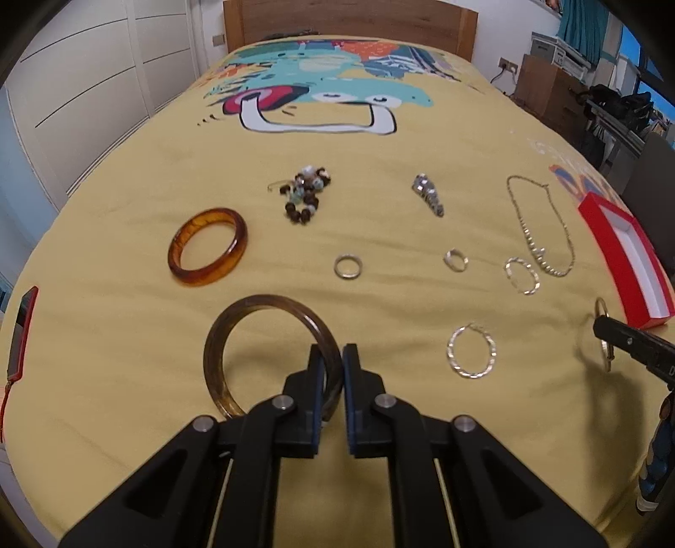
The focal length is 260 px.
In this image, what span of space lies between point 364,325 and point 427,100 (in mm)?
528

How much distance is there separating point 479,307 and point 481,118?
48.6 cm

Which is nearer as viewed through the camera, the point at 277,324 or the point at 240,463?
the point at 240,463

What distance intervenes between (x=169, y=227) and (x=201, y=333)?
13.0 cm

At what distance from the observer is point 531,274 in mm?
185

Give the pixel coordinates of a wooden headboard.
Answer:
[349, 18]

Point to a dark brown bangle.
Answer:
(252, 304)

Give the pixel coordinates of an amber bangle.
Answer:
(207,247)

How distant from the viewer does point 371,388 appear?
88mm

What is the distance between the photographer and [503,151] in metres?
0.304

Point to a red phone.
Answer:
(21,332)

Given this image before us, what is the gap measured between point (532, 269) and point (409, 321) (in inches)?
5.49

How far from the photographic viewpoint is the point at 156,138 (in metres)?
0.381

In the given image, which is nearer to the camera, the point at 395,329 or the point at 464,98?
the point at 395,329

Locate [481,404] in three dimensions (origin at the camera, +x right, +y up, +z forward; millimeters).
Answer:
(95, -77, 134)

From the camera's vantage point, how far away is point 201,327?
165 millimetres

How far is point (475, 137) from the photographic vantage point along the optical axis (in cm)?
32.0

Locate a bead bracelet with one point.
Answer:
(305, 194)

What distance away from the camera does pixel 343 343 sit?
0.524 ft

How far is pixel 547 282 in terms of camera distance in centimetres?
18.0

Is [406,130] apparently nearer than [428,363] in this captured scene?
No

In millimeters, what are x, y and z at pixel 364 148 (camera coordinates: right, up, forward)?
(37, 164, 280)
